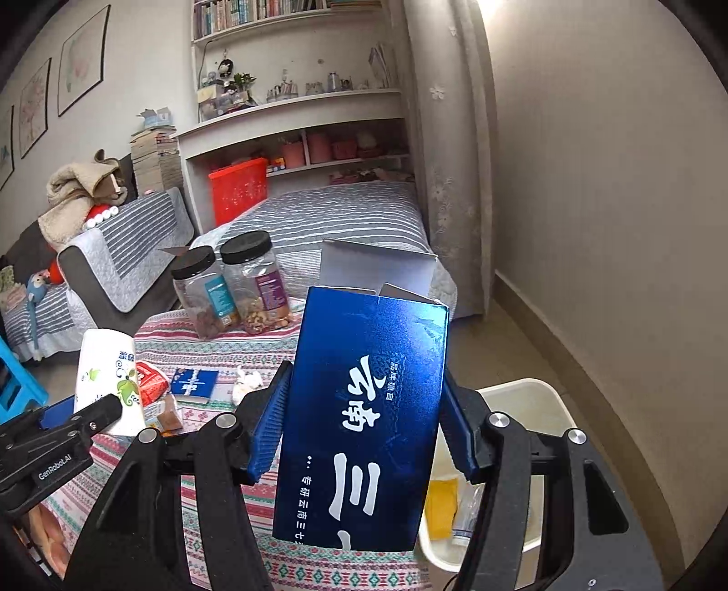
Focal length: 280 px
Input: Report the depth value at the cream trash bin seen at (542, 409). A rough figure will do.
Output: 32 cm
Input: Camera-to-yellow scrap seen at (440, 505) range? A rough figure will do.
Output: 39 cm
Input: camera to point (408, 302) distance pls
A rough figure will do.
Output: 11 cm
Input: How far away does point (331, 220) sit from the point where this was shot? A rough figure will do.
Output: 58 cm
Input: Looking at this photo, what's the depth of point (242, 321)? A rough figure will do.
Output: 49 cm
